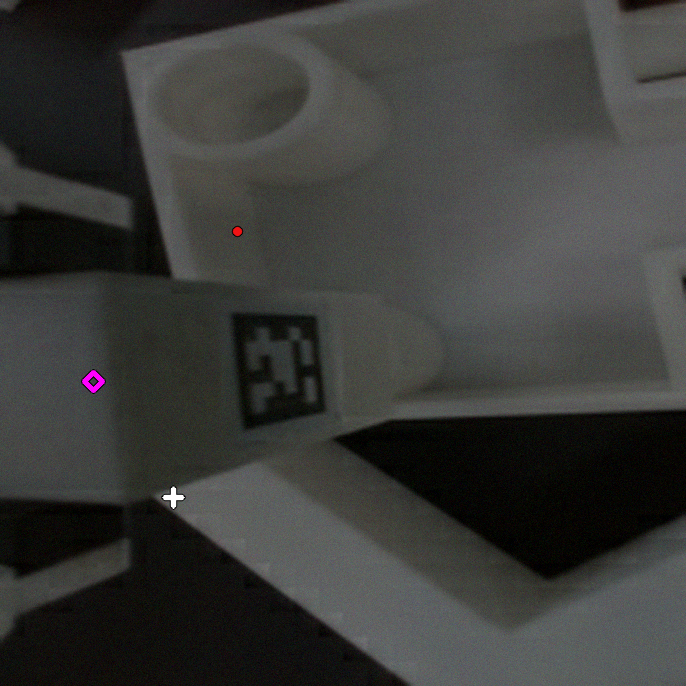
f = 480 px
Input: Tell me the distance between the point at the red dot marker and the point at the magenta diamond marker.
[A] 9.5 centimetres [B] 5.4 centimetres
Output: A
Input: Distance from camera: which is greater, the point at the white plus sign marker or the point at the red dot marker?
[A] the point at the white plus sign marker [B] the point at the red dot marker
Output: B
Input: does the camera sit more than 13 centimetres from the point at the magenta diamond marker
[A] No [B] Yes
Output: A
